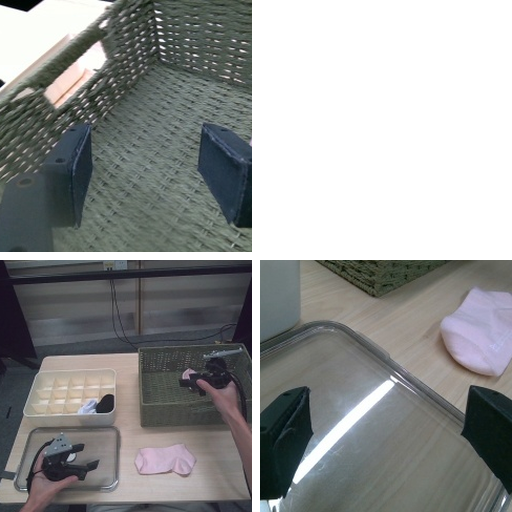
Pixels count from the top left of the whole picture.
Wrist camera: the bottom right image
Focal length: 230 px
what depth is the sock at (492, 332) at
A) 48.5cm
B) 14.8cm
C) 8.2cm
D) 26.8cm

D

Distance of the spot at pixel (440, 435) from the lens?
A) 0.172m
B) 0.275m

A

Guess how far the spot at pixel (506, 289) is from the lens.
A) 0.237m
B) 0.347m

B

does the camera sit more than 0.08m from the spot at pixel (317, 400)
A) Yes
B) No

A

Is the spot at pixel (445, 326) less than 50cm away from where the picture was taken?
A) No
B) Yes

B

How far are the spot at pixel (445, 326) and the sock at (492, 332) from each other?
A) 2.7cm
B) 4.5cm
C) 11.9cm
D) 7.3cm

D

